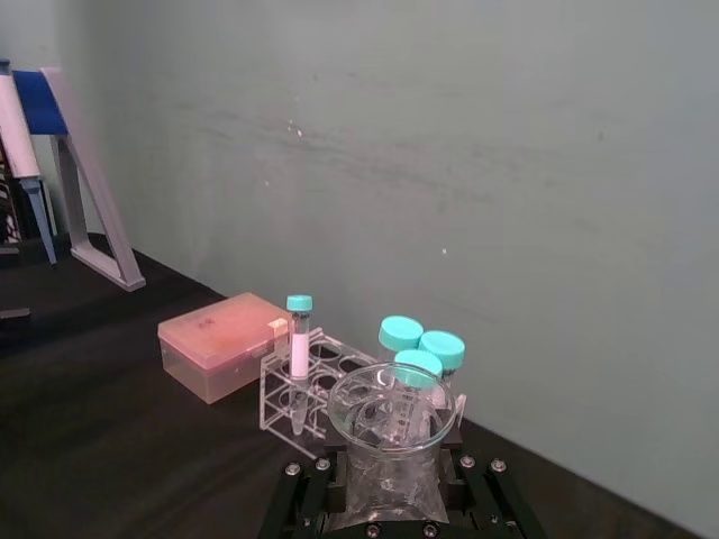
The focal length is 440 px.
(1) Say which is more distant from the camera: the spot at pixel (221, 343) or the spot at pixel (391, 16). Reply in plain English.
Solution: The spot at pixel (391, 16) is further.
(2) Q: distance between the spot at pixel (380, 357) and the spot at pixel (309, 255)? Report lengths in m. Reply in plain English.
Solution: It comes to 0.560 m.
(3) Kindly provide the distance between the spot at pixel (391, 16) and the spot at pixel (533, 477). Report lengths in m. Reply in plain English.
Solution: approx 0.632 m
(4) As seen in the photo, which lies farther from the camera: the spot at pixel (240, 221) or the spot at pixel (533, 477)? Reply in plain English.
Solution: The spot at pixel (240, 221), by depth.
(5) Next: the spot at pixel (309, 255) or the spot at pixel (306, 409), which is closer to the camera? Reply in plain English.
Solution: Going with the spot at pixel (306, 409).
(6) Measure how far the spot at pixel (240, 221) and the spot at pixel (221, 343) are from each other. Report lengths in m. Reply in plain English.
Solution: Around 0.613 m, point to point.
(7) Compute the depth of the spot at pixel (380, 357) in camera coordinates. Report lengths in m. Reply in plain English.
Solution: Close to 0.353 m.
